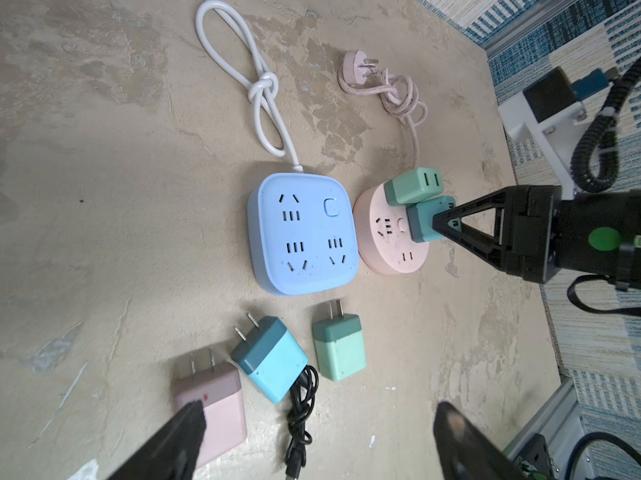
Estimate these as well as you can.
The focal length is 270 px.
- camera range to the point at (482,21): 584 mm.
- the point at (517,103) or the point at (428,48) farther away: The point at (428,48).
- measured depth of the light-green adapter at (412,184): 267 mm.
